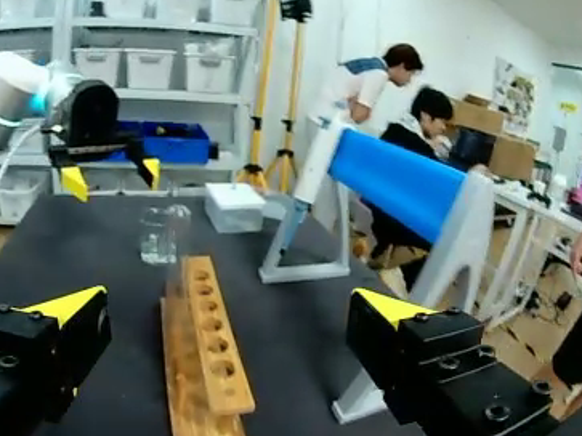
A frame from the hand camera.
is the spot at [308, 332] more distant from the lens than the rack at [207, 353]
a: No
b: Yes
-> b
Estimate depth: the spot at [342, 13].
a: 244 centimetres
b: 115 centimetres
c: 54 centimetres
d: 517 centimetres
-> a
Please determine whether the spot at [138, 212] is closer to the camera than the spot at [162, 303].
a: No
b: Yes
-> a
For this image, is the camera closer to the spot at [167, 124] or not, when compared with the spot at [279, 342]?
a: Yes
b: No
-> b
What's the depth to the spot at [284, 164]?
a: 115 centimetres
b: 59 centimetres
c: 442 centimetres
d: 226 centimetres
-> d
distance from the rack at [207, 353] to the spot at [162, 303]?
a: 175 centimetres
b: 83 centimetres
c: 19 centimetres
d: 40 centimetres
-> c
